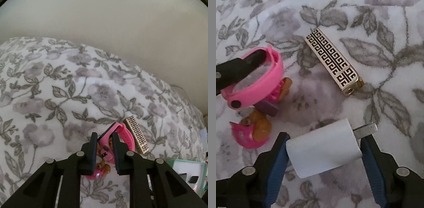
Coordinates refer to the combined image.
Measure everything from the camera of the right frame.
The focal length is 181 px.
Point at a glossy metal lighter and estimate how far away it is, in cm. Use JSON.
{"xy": [335, 61], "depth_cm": 16.4}
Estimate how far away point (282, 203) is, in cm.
14.5
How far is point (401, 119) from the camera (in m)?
0.137
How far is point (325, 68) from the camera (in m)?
0.183
